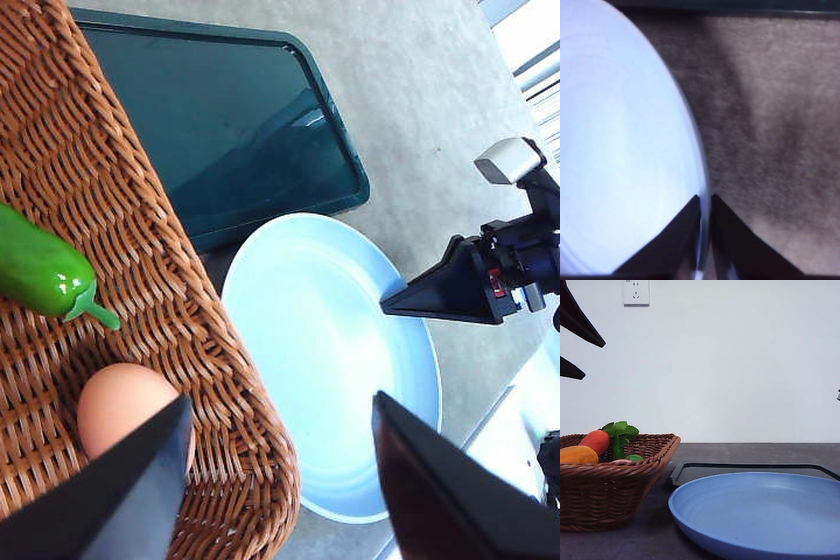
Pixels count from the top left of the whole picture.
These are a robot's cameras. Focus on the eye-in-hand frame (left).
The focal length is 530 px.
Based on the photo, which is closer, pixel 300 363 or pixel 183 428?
pixel 183 428

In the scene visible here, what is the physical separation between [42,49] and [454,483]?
25.9 cm

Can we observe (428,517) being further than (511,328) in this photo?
No

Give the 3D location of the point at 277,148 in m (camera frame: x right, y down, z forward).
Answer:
(-0.002, -0.103, 0.414)

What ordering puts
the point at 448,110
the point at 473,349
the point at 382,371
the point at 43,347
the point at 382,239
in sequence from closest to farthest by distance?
the point at 43,347 < the point at 382,371 < the point at 382,239 < the point at 473,349 < the point at 448,110

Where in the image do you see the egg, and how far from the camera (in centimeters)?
(130,408), 22.4 centimeters

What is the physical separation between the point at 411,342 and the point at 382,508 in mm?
138

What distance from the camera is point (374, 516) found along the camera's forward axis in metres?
0.329

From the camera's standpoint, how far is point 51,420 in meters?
0.236

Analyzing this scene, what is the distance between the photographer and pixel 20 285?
21.8cm

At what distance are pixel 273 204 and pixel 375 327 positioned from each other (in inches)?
5.03

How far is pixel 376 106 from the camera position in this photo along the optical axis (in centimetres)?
54.8

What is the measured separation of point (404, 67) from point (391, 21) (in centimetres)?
6.7

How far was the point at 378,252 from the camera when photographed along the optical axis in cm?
41.9

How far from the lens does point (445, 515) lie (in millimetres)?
81

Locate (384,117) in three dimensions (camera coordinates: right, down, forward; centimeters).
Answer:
(10.9, -17.0, 55.3)

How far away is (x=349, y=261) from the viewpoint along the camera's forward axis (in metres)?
0.418

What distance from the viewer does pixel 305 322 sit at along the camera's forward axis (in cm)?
37.3
